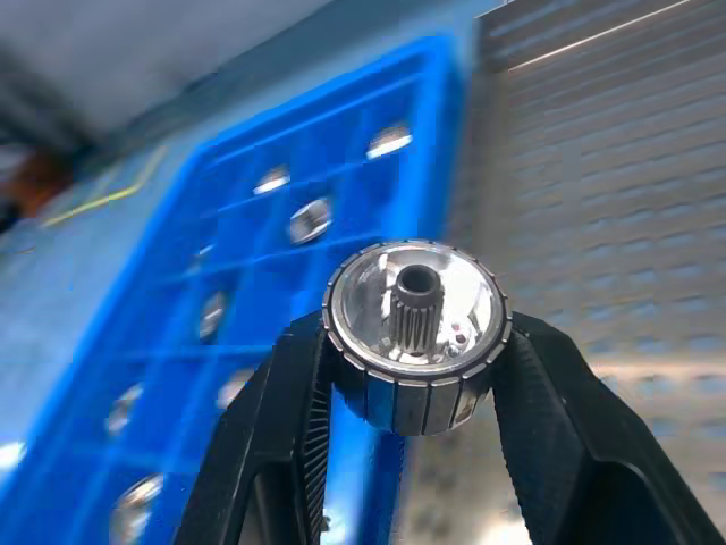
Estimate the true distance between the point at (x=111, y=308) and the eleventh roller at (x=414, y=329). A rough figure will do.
roughly 261 mm

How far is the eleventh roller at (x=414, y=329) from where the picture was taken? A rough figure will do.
Its depth is about 81 mm.

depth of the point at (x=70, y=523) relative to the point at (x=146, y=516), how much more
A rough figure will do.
50 mm more distance.

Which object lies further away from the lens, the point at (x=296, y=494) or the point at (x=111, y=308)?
Looks like the point at (x=111, y=308).

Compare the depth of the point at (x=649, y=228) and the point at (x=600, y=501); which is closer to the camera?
Pretty sure it's the point at (x=600, y=501).

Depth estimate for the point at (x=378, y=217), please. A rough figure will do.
Roughly 268 mm.

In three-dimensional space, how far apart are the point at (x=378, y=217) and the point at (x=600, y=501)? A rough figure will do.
The distance is about 219 mm.

